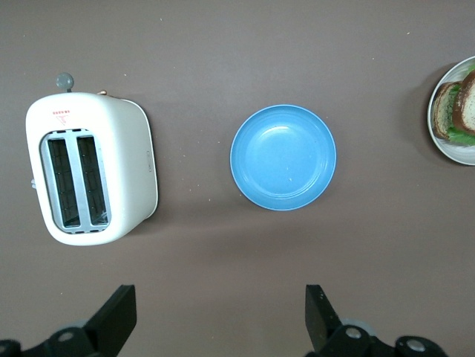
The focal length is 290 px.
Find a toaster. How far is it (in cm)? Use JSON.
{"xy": [90, 140], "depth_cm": 41.6}
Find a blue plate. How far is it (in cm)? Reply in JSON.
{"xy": [283, 148], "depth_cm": 55.2}
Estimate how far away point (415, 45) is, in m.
0.53
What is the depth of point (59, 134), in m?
0.40
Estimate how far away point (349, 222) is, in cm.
58.2
